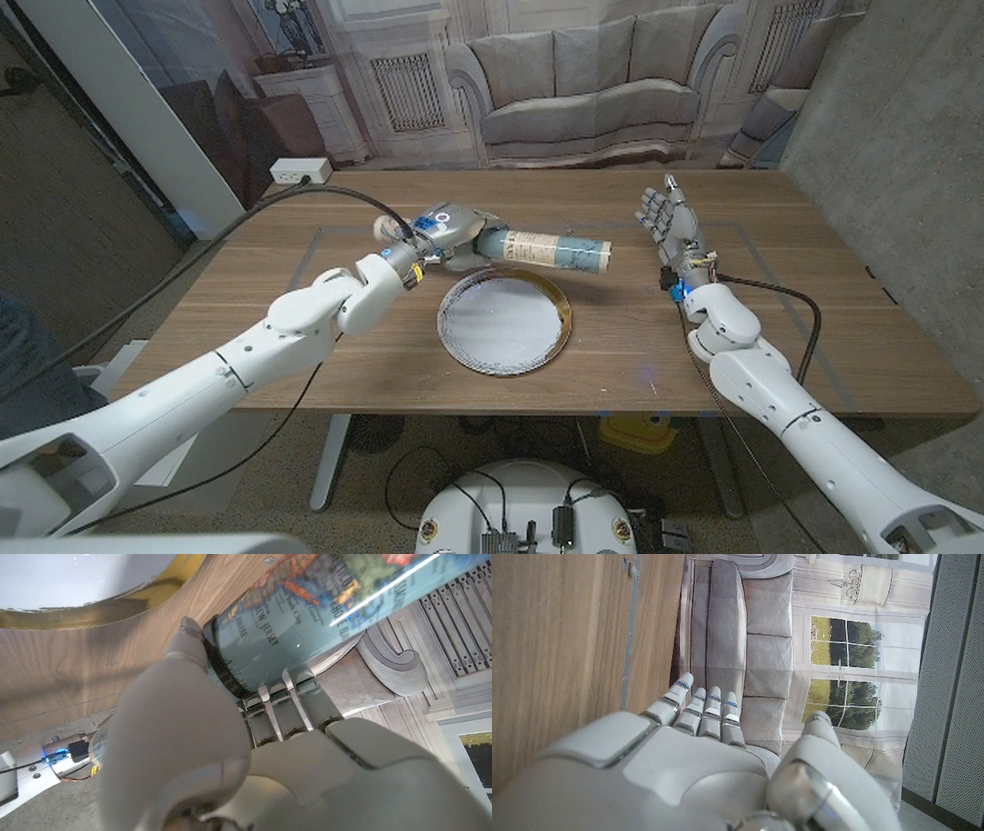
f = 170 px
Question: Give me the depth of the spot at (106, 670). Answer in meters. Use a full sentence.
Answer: The depth of the spot at (106, 670) is 0.381 metres.

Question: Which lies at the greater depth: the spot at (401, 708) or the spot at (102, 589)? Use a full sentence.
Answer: Ranking the spot at (401, 708) and the spot at (102, 589) by depth, the farther comes out as the spot at (401, 708).

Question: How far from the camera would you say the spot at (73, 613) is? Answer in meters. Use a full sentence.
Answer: Relative to the camera, the spot at (73, 613) sits at a depth of 0.192 metres.

